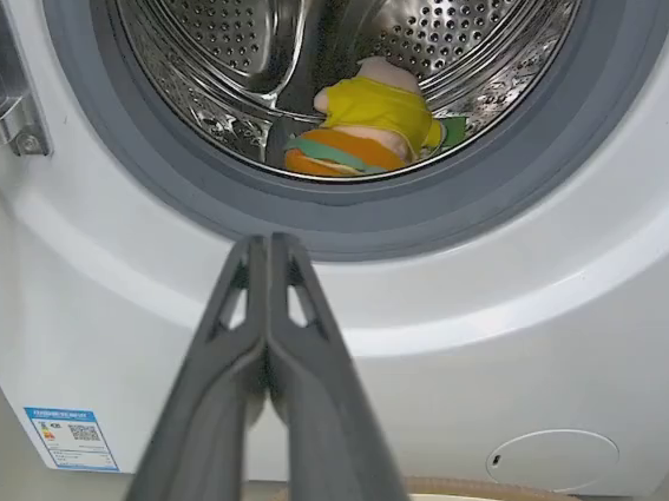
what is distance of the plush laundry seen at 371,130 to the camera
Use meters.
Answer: 0.549
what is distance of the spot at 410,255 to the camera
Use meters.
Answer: 0.417
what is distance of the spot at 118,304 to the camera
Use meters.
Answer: 0.429
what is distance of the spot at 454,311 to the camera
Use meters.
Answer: 0.448
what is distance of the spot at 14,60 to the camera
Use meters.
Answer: 0.318
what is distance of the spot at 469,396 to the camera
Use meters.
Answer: 0.488
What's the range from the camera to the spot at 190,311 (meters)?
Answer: 0.446
